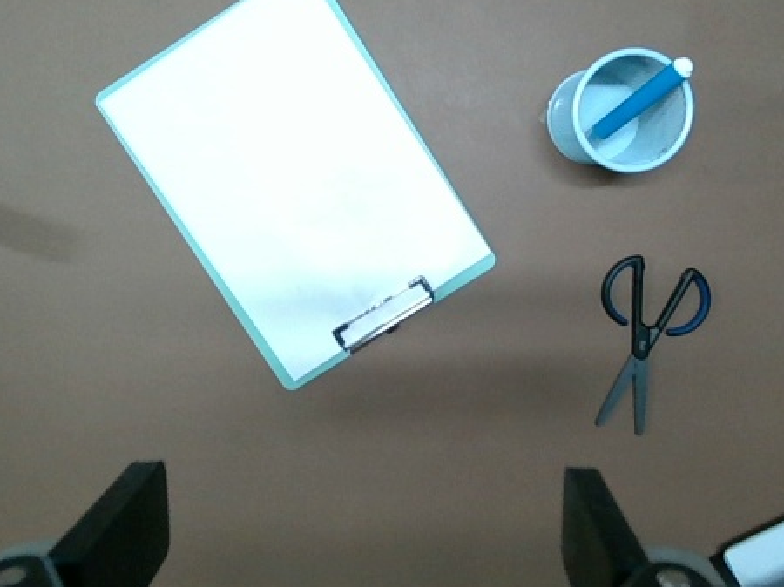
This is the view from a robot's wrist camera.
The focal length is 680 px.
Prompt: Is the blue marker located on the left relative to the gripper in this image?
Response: no

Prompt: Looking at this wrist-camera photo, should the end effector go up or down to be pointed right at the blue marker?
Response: up

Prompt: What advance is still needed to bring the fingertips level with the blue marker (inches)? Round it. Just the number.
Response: 13

